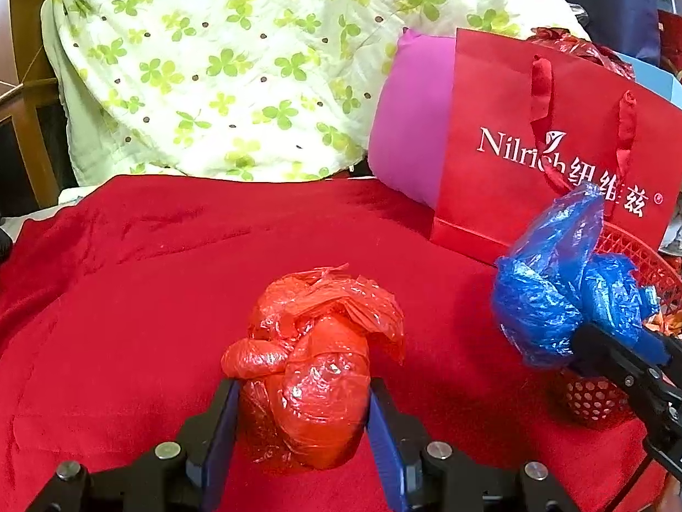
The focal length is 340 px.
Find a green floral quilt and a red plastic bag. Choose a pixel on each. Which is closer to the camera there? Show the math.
Green floral quilt: at (224, 49), depth ≈ 76.0 cm
Red plastic bag: at (304, 360), depth ≈ 10.3 cm
Compare the depths: 10.3 < 76.0
Closer to the camera: red plastic bag
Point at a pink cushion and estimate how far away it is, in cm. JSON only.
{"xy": [408, 136], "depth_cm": 55.9}
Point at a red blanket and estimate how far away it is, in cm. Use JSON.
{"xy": [92, 343], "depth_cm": 38.8}
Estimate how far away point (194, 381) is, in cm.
33.6
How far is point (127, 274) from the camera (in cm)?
50.8
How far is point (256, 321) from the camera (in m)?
0.112
